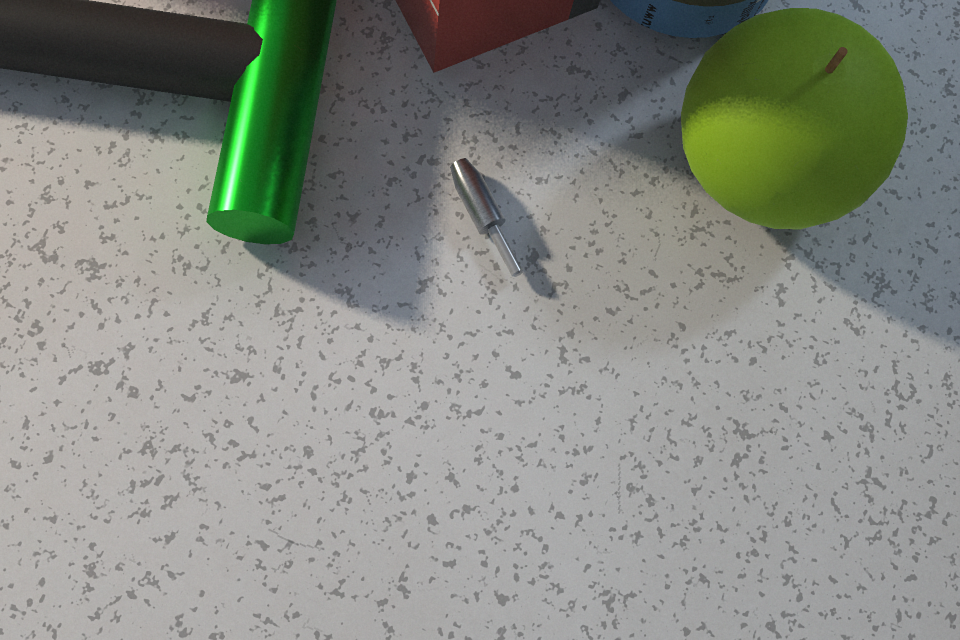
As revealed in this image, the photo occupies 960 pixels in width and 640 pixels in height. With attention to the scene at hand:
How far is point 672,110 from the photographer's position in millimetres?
380

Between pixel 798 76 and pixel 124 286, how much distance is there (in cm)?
21.1

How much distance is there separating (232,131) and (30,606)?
0.491ft

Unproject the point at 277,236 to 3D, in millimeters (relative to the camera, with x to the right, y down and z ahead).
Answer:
(-63, -26, 346)

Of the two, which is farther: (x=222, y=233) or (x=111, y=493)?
(x=222, y=233)

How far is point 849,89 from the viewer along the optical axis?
317 millimetres

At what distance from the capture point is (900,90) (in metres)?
0.328

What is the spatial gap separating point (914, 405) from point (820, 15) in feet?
0.413

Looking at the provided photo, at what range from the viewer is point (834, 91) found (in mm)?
316

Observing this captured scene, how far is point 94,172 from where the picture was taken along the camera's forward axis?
357mm

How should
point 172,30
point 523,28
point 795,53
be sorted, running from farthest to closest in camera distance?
1. point 523,28
2. point 172,30
3. point 795,53

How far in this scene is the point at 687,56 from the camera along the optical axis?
1.269 feet

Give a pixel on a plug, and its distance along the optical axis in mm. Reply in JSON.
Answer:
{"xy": [483, 209], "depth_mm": 354}

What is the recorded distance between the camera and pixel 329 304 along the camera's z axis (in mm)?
350

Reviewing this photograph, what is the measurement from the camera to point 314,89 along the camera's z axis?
35.1cm

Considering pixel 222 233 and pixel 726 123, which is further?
pixel 222 233

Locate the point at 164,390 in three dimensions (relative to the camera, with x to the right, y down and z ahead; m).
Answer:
(-0.095, 0.021, 0.338)

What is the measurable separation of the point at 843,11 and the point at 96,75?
256mm
